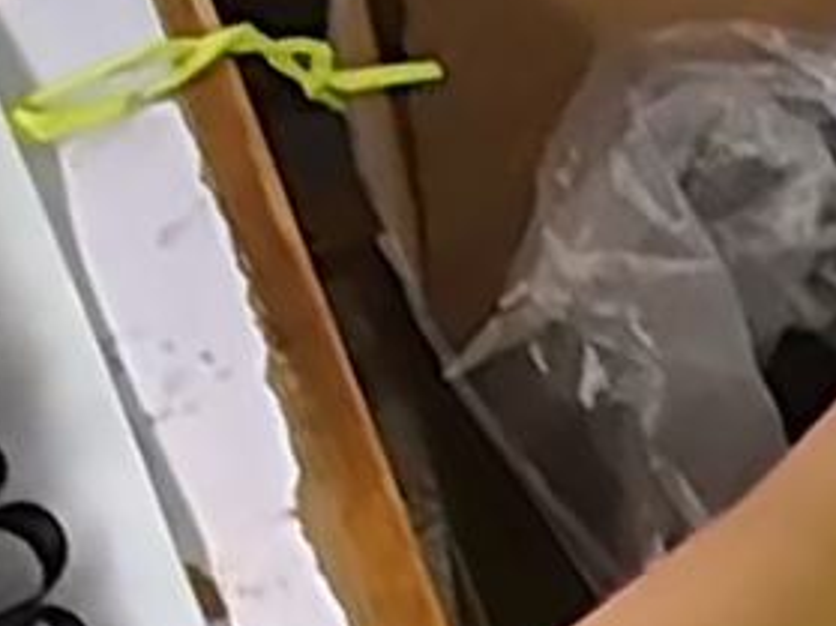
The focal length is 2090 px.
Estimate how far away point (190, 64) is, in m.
0.625
